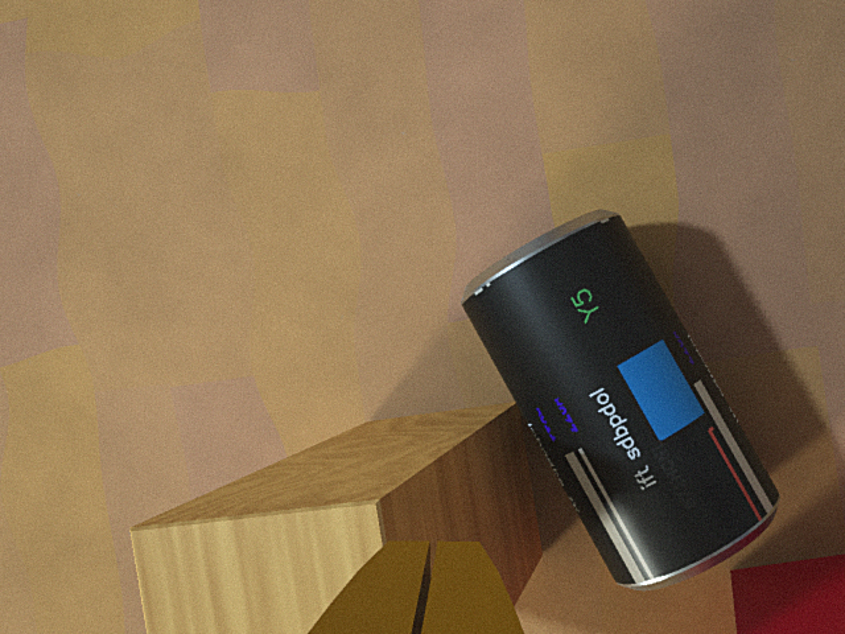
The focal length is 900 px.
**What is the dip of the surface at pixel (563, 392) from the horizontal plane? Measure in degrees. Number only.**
19

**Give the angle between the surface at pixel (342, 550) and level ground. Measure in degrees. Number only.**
0

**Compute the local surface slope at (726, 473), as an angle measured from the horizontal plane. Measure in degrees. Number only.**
44

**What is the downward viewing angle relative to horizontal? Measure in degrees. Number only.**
72

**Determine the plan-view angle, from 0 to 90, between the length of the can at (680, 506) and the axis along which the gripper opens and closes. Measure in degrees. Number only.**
60

